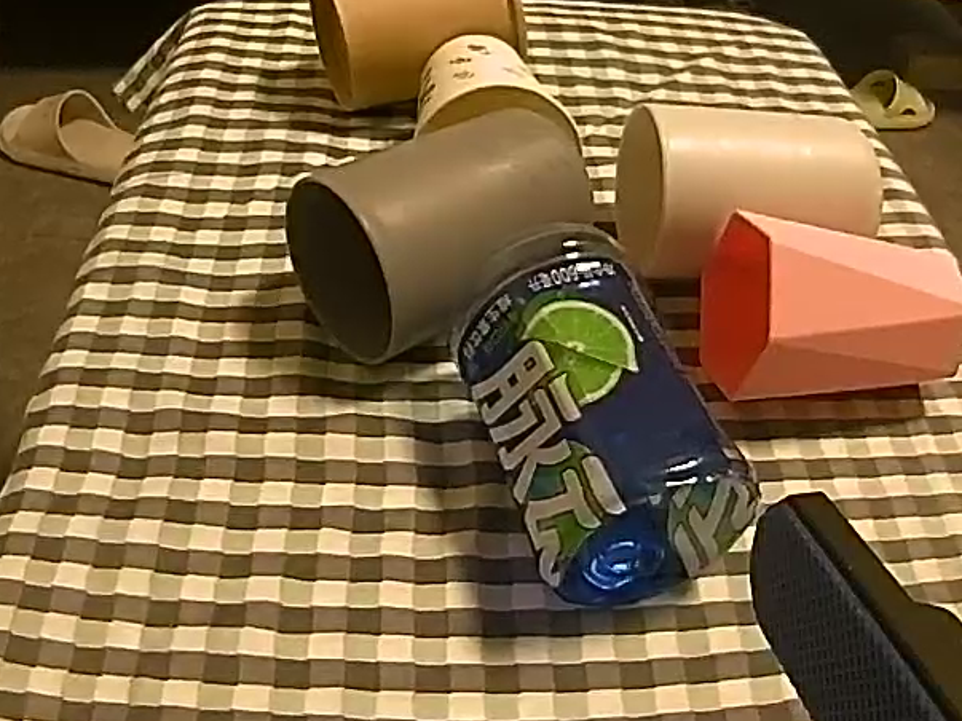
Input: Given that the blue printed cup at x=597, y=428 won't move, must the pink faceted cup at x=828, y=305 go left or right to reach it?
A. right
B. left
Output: B. left
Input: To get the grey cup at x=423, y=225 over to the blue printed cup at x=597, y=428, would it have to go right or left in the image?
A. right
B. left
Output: A. right
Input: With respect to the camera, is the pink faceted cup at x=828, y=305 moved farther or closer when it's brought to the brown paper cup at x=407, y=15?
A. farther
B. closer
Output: A. farther
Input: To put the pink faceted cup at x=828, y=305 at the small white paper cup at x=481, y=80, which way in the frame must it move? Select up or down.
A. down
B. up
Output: B. up
